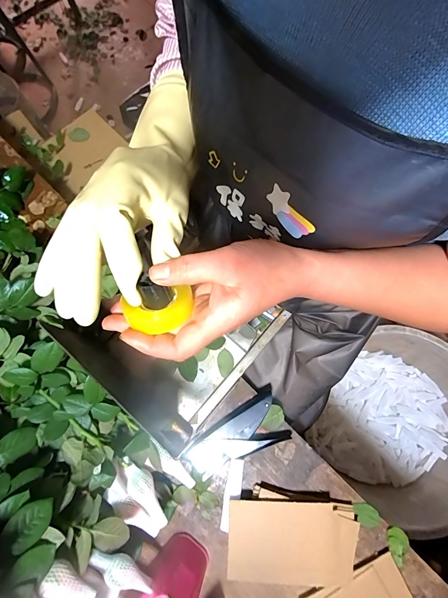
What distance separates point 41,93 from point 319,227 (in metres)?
2.05

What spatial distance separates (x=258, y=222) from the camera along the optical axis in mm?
286

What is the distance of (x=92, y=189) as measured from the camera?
0.24 meters

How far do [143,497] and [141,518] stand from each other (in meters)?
0.03

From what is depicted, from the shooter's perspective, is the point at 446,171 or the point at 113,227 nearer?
the point at 446,171

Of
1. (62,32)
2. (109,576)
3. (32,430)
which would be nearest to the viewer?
(109,576)

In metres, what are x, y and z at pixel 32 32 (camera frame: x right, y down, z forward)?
(-1.119, -1.556, 1.806)

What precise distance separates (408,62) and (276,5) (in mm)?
85

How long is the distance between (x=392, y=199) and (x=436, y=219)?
3.6 centimetres

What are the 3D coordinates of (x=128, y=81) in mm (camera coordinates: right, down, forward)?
(-524, -1198, 1703)

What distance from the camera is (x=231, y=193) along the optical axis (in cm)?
28.8

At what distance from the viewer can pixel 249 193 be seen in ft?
0.89

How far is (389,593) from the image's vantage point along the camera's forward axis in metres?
0.41

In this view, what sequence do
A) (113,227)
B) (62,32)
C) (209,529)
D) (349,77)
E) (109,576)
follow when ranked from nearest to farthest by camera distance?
(349,77) → (113,227) → (109,576) → (209,529) → (62,32)

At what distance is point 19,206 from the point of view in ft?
1.85

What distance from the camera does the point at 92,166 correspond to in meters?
0.73

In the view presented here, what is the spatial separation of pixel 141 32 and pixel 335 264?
7.311 feet

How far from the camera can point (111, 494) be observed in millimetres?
402

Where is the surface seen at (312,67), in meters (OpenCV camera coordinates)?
(0.053, -0.138, 0.184)

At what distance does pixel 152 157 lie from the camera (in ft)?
0.87

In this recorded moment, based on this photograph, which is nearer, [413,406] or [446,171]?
[446,171]

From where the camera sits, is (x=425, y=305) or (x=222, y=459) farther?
(x=222, y=459)

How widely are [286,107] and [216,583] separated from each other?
56.3cm
